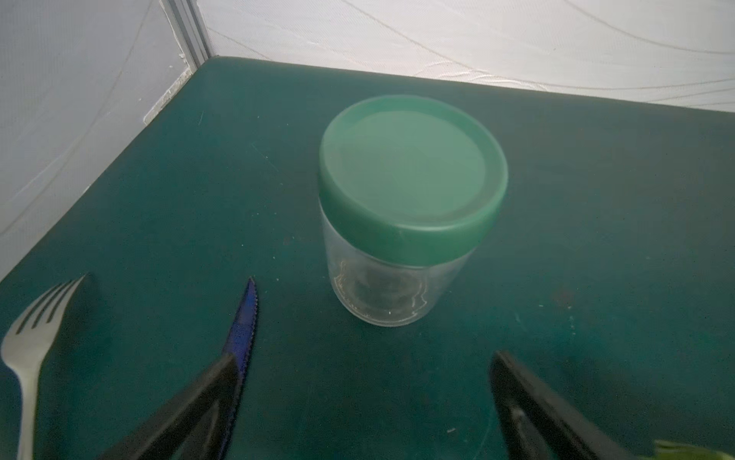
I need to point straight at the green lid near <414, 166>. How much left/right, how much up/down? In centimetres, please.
1.6 cm right and 6.6 cm up

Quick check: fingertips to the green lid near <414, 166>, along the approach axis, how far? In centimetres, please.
2.2 cm

